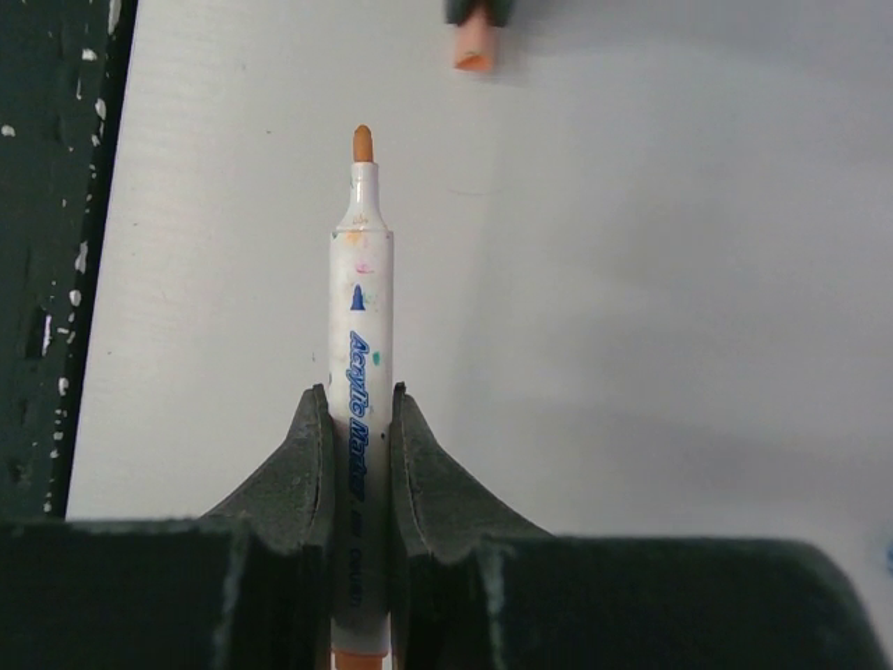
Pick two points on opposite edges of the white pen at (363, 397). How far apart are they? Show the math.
Real size ≈ 1.2 cm
Edge pixels: (328, 397), (391, 398)
Apparent size = sqrt((391 - 328)^2 + (398 - 397)^2) = 63 px
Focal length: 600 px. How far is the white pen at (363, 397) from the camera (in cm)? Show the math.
Distance from the camera = focal length * real size / apparent size = 600 * 1.2 / 63 = 11.4 cm
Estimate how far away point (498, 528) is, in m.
0.07
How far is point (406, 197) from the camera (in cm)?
21.4
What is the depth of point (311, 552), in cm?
6.6
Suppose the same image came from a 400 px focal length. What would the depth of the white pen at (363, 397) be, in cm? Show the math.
Distance from the camera = focal length * real size / apparent size = 400 * 1.2 / 63 = 7.6 cm
